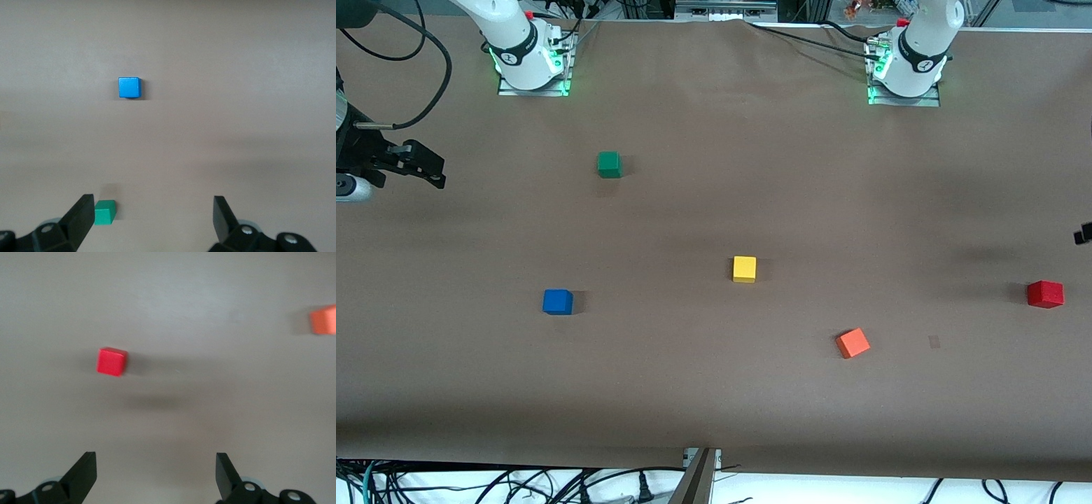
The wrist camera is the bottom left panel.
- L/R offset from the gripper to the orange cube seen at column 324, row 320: right: 32.3 centimeters
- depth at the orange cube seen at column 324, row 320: 40.8 centimeters
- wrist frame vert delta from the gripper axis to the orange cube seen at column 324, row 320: up: 16.1 centimeters
